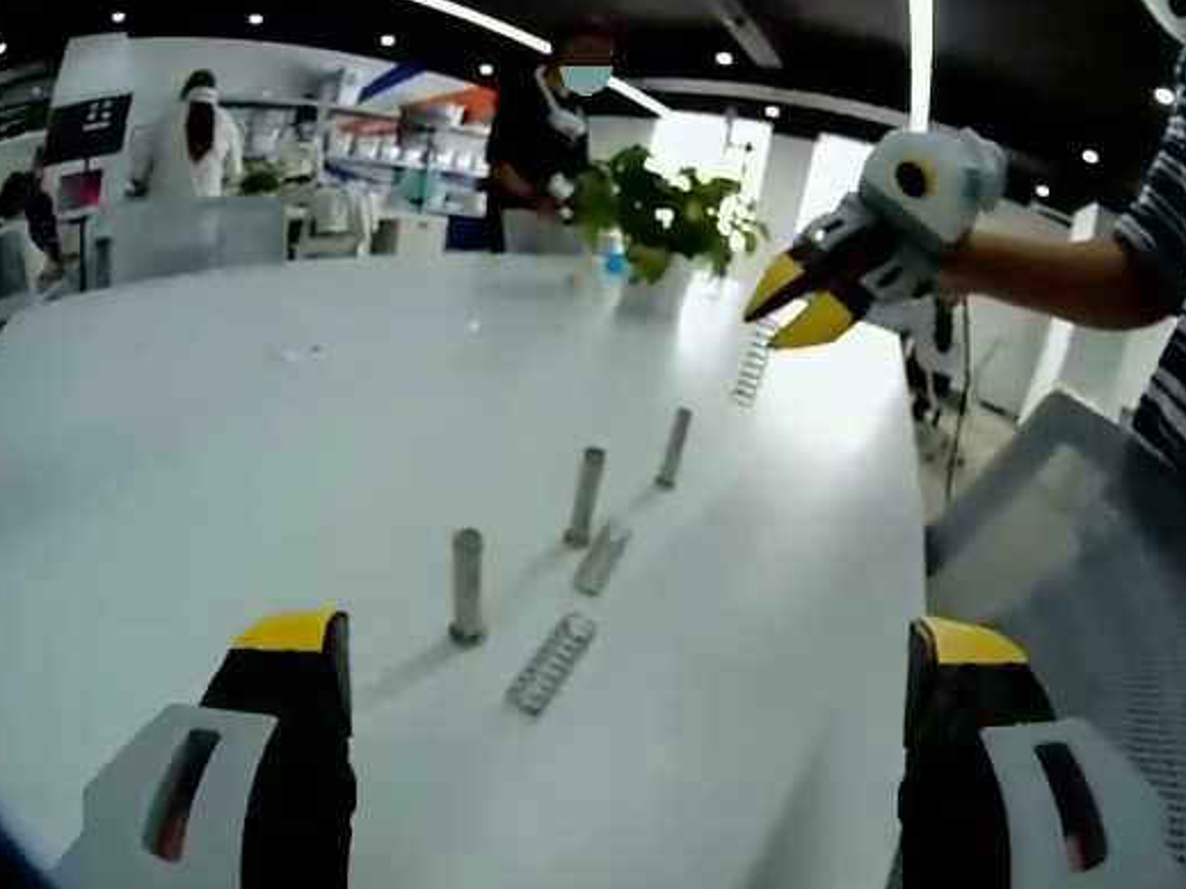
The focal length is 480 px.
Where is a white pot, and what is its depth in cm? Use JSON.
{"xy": [659, 300], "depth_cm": 90.9}
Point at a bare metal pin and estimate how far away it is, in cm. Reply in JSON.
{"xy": [579, 533], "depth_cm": 26.2}
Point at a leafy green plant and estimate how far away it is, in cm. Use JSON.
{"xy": [688, 218], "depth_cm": 85.8}
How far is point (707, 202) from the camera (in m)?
0.852
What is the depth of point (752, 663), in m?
0.203
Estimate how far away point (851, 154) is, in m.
4.214
